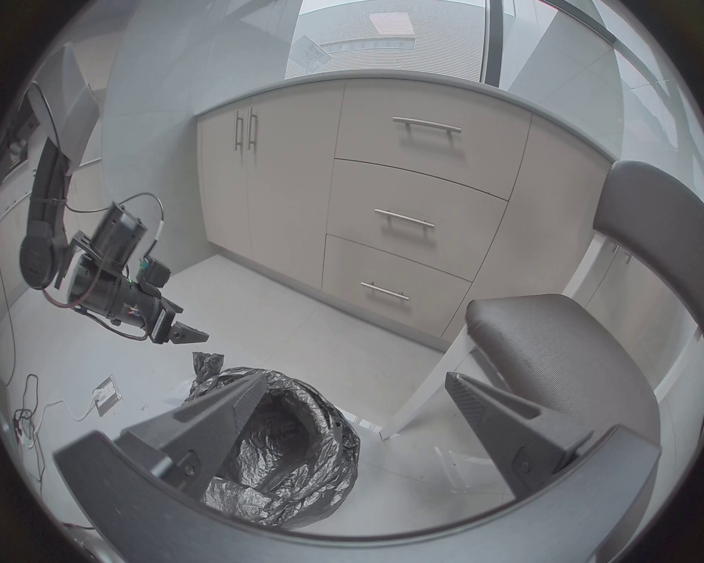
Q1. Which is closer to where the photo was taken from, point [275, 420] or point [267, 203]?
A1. point [275, 420]

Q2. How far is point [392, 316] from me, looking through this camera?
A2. about 62.5 centimeters

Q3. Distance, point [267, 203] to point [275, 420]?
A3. about 65.3 centimeters

